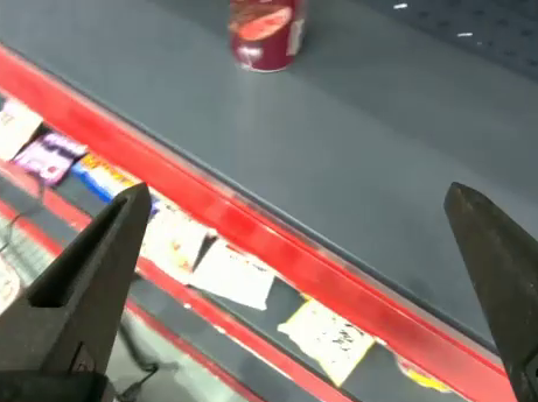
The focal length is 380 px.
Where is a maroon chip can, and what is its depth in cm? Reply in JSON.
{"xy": [265, 21], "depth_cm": 31.1}
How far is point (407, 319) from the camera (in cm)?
25.5
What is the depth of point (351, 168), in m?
0.312
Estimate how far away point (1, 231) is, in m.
1.225
